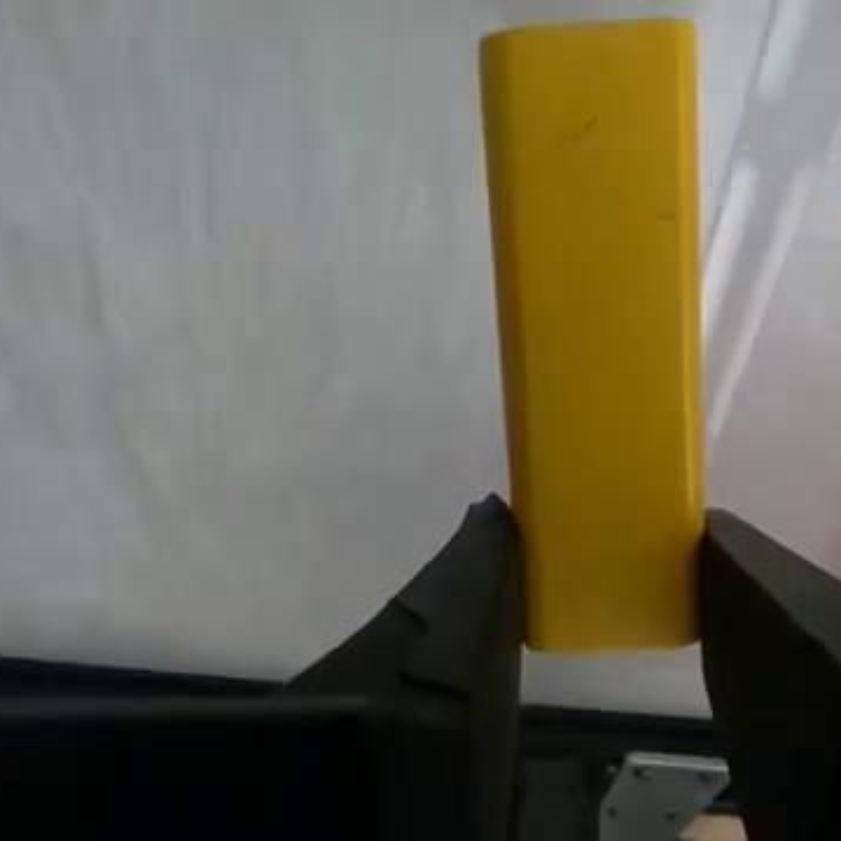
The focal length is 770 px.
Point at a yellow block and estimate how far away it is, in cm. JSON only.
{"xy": [589, 82], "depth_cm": 8.4}
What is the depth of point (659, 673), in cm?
31.9
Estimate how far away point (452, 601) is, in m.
0.08
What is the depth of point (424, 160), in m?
0.16
